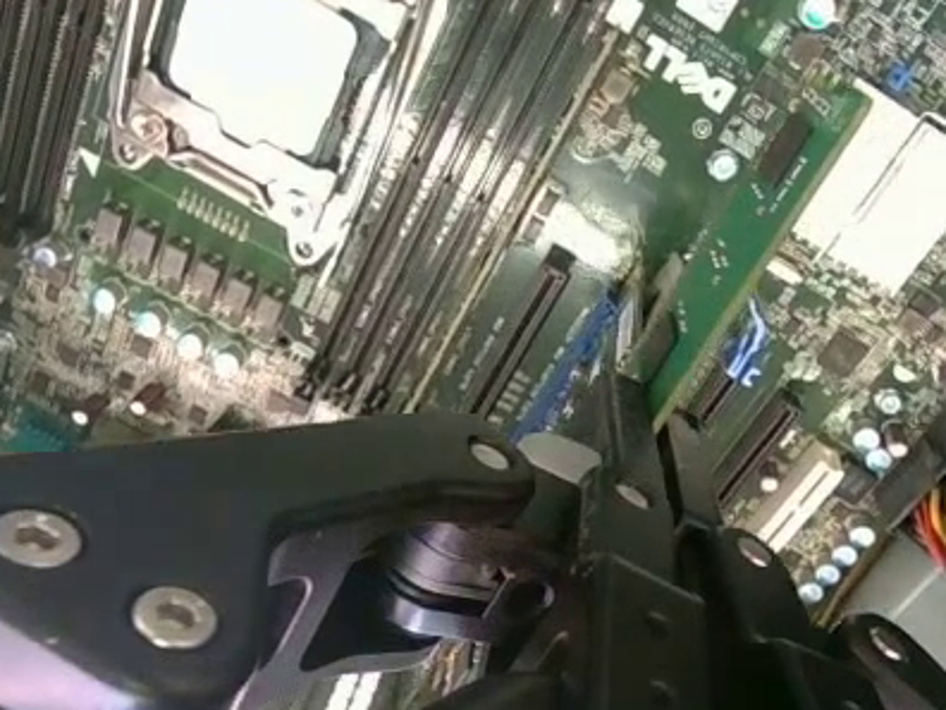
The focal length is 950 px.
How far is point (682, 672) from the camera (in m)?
0.09
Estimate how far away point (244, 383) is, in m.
0.31
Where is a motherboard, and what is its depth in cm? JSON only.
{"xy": [247, 173], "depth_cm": 26.6}
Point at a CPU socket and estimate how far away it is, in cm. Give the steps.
Position in the image: (278, 34)
Edge pixels: (123, 42), (407, 97)
Span in the image = sqrt((407 - 123)^2 + (97 - 42)^2) = 289 px
True span: about 7.8 cm
Depth = focal length * true span / span in the image = 950 * 7.8 / 289 = 25.6 cm
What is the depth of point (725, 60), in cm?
24.5
